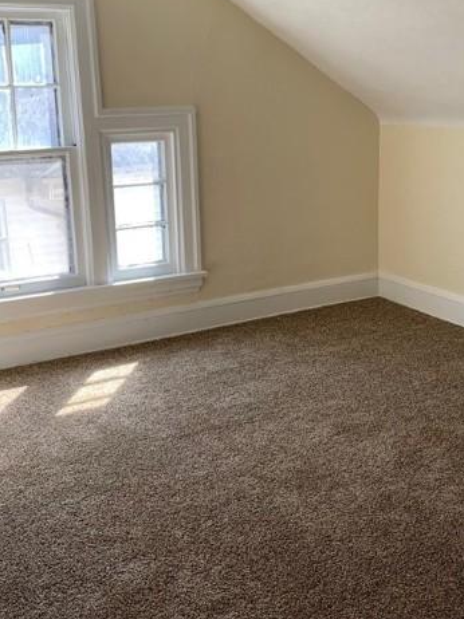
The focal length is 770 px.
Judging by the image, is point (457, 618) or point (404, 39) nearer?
point (457, 618)

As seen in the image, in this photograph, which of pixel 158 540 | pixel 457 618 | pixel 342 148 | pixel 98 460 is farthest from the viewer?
pixel 342 148

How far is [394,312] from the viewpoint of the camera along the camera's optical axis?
485 centimetres

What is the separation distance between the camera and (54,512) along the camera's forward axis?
111 inches

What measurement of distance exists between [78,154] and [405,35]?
71.0 inches

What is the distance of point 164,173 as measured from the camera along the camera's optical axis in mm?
4404

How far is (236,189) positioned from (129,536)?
2.46m

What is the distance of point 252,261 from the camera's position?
4.77m

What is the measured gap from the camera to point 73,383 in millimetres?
3938

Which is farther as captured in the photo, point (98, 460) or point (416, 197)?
point (416, 197)

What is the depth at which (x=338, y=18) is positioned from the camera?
3841 mm

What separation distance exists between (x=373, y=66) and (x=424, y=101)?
0.37 meters

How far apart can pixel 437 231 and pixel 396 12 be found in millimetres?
1569

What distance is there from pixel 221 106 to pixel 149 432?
2014mm

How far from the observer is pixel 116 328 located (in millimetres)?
4422

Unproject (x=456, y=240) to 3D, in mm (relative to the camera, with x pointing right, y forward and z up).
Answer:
(1338, 4514, 410)

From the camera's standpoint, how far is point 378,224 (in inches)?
202

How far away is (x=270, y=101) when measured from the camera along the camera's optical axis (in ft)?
15.0

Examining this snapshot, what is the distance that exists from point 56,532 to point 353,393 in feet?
5.08

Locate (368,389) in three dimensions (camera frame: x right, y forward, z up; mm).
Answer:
(651, 3701, -378)

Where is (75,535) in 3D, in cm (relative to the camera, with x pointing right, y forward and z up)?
(-52, 268, -75)

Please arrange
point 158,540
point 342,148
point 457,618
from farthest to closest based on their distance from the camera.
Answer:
point 342,148 > point 158,540 > point 457,618
